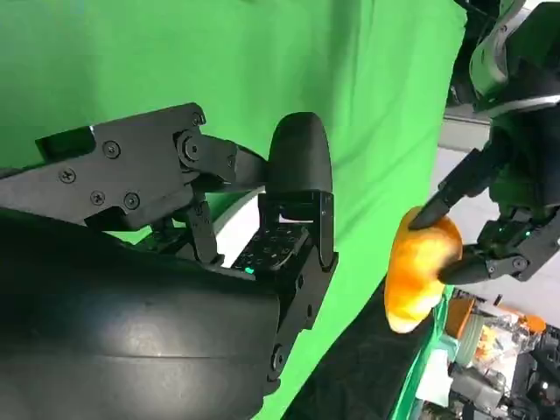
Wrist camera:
the surface at 518,251 depth from viewpoint: 0.24 metres
measured depth of the bread: 0.27 metres
